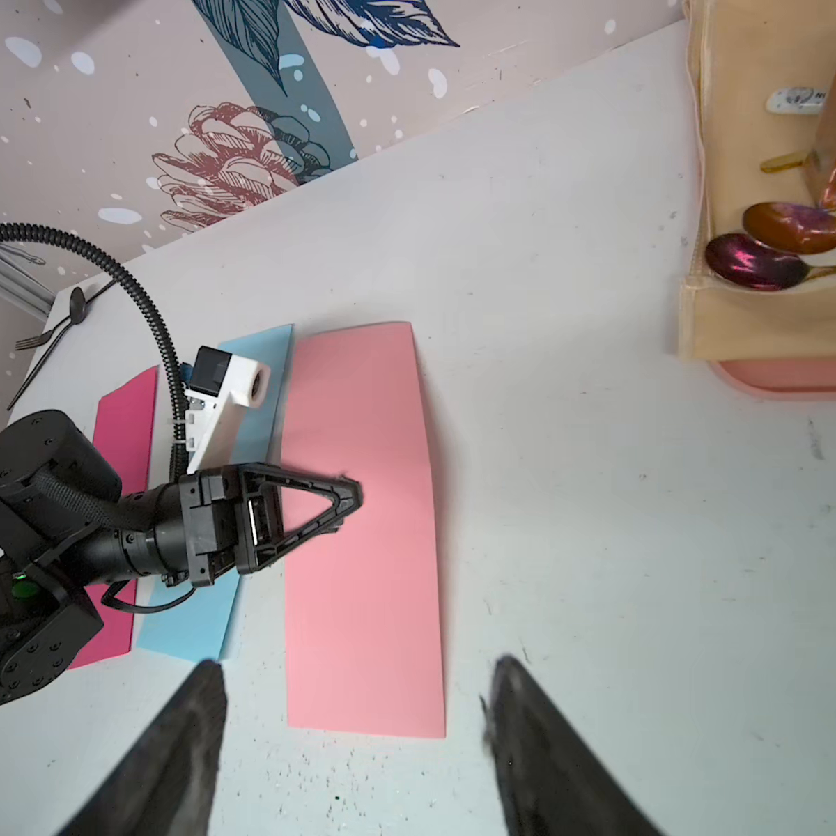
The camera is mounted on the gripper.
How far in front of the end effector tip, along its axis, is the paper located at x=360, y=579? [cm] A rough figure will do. 19
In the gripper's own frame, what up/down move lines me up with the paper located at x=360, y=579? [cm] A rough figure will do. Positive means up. -16
